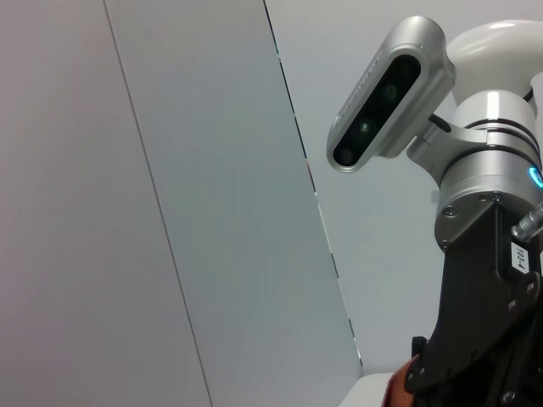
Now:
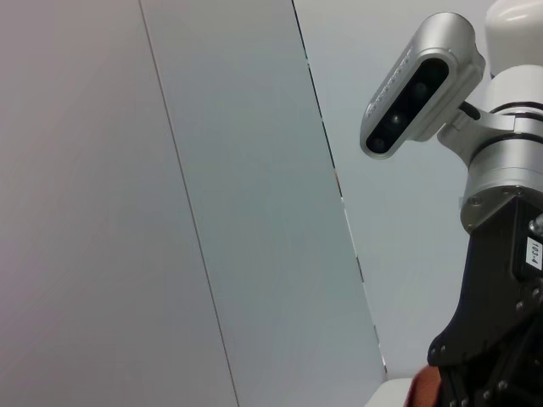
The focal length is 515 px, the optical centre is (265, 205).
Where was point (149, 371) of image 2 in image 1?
[120, 380]
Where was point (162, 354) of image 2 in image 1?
[133, 361]
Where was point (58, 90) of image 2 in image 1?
[18, 93]
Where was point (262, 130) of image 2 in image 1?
[234, 128]
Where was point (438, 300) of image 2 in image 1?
[411, 294]
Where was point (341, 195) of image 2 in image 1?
[314, 190]
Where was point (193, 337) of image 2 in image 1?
[166, 342]
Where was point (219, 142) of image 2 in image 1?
[189, 142]
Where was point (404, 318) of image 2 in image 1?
[378, 313]
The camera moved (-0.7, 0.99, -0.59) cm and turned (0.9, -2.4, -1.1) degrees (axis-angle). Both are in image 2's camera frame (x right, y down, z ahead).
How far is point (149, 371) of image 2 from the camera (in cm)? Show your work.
Match in image 1: (120, 380)
Lens distortion: small
Corrected for the turn = (120, 380) rotated by (-0.9, 2.4, 1.1) degrees = (139, 384)
Shift in y = 384 - 371 = 13 px
Pixels from centre = 384 - 205 = 179 px
Depth = (focal length × move down - pixels from centre × move ahead) / shift = (515 × 0.99 - 179 × (-0.59)) / 13 = (509.85 - (-105.61)) / 13 = 615.46 / 13 = 47.3 cm
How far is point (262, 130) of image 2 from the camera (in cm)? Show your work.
Match in image 1: (234, 128)
Lens distortion: small
Corrected for the turn = (234, 128) rotated by (-0.9, 2.4, 1.1) degrees = (257, 136)
Shift in y = 136 - 130 = 6 px, too small to triangulate
Depth ≈ 72.6 cm
